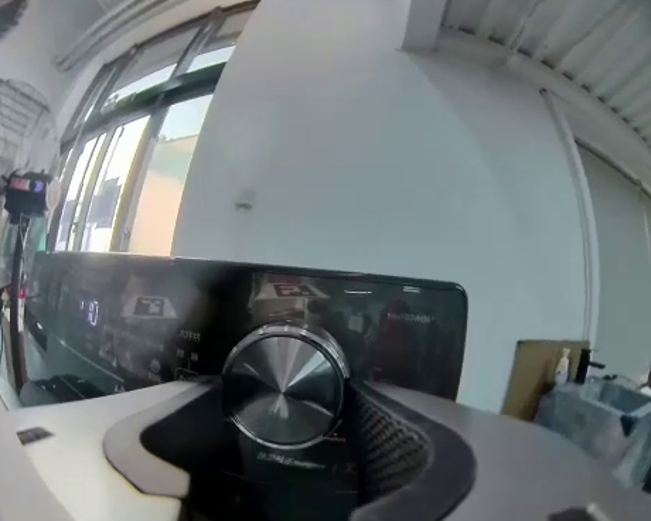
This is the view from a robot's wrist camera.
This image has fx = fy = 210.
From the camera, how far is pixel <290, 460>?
approximately 8.7 centimeters

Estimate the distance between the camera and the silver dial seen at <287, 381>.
approximately 8.3 centimeters

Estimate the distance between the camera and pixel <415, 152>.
approximately 95.7 centimeters

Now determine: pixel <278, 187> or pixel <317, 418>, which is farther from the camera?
pixel <278, 187>

